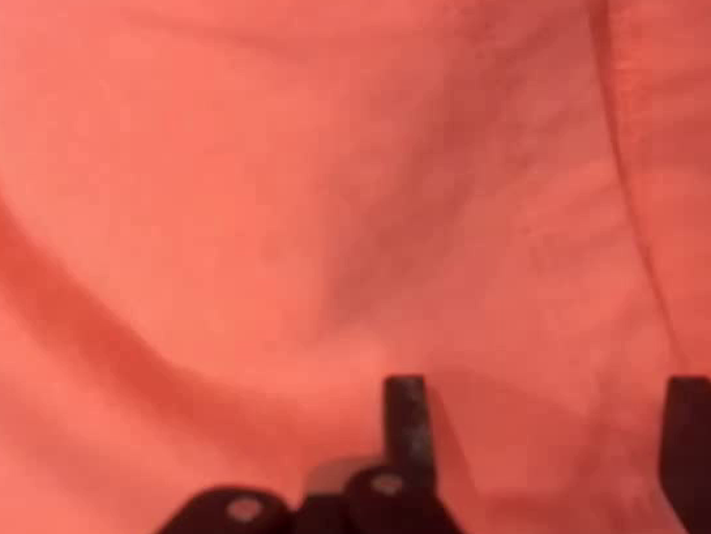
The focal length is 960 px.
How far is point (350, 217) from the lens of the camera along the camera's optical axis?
161mm

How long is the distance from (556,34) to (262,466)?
9.1 centimetres

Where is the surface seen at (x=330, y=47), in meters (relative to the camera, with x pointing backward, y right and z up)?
(-0.152, -0.004, 0.034)

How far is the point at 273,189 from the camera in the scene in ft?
0.532

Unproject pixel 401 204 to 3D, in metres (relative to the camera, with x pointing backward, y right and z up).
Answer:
(-0.160, 0.008, 0.010)

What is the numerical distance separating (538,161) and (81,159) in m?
0.078

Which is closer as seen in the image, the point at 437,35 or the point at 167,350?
the point at 437,35

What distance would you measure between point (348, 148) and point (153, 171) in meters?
0.035

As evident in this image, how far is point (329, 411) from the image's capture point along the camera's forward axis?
175 millimetres

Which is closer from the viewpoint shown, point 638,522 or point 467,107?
point 467,107

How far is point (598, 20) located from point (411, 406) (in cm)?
6.6

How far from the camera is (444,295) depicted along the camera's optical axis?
0.550ft

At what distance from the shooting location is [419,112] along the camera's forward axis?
0.153 m

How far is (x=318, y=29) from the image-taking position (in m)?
0.152

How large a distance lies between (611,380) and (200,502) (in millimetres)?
81

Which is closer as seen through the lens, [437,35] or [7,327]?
[437,35]

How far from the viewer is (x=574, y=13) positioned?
145 millimetres

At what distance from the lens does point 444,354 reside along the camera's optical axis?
17.1 centimetres

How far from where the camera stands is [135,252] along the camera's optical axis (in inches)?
6.72

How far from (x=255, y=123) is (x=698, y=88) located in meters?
0.071

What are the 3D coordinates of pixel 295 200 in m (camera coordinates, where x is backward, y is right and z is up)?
(-0.162, -0.010, 0.011)
